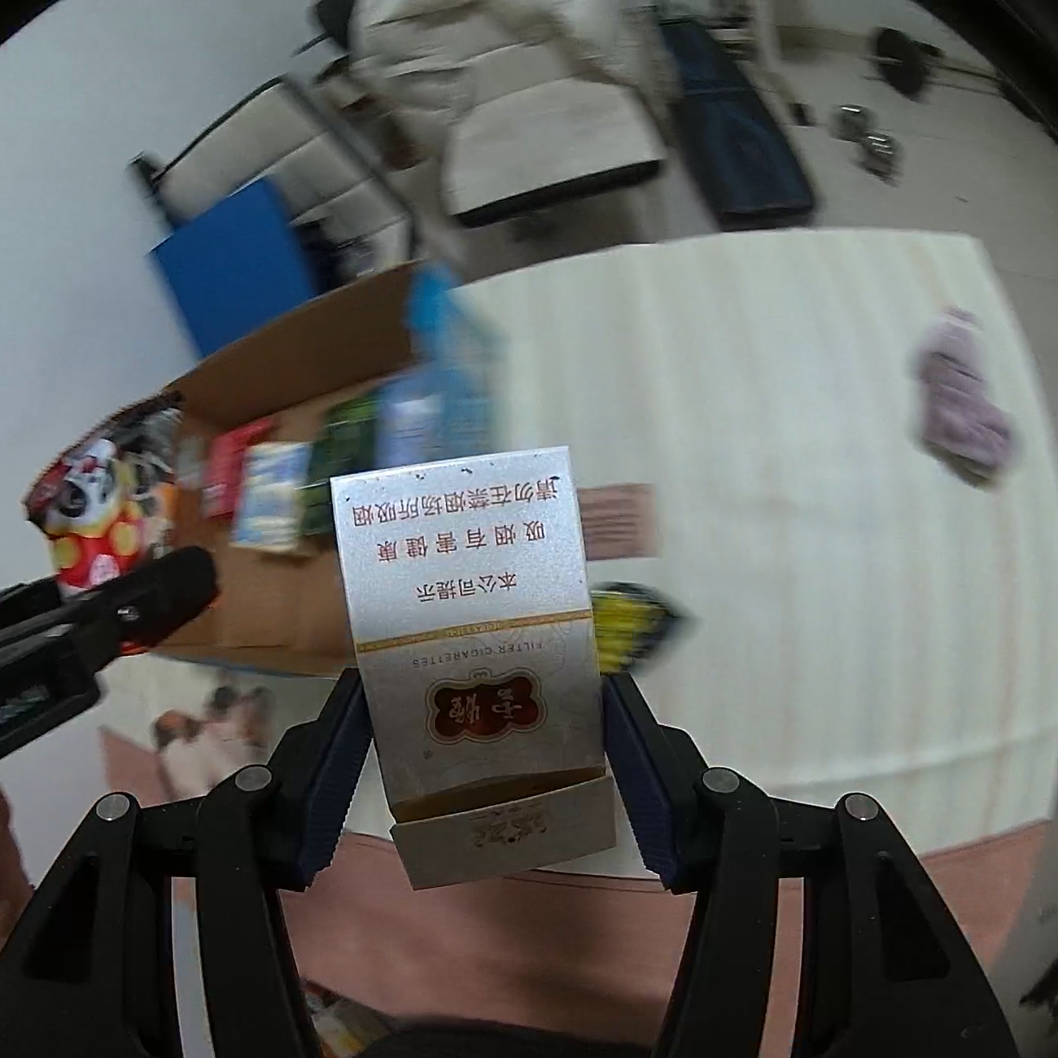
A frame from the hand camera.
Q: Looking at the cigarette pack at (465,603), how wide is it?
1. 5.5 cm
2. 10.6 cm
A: 1
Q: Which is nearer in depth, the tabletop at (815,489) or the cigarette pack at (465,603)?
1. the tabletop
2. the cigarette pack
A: 2
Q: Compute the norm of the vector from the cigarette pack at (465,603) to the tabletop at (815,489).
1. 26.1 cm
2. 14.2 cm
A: 1
